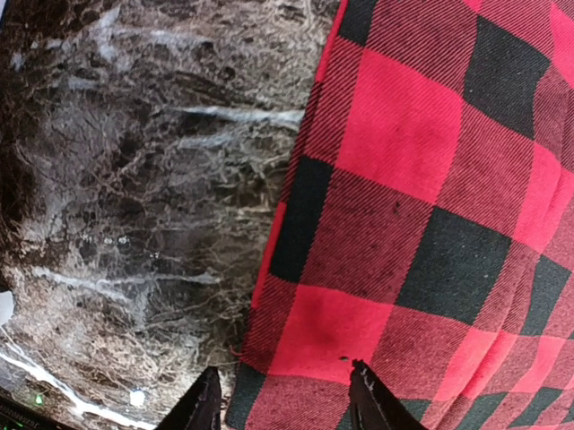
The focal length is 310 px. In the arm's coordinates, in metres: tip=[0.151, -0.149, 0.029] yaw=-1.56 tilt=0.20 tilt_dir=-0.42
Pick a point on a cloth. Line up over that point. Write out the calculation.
Cloth: pixel (419, 259)
Spot straight below the gripper: (283, 355)
Offset right in the picture: about 0.049 m
Offset up in the picture: about 0.034 m
Picture right, in the arm's axes = (cos(yaw), sin(yaw)) = (cos(-1.56), sin(-1.56)) = (0.011, -1.000)
Picture up, in the arm's axes = (-sin(yaw), cos(yaw)) = (1.000, 0.011)
Move = offset right * picture right + offset up * picture up = 0.049 * (0.011, -1.000) + 0.034 * (1.000, 0.011) = (0.035, -0.049) m
Goal = tip + move = (0.151, -0.149) + (0.035, -0.049) = (0.186, -0.198) m
Distance to move = sqrt(0.035^2 + (-0.049)^2) = 0.060 m
Lined up already (within 0.02 m)? 0.060 >= 0.02, so no
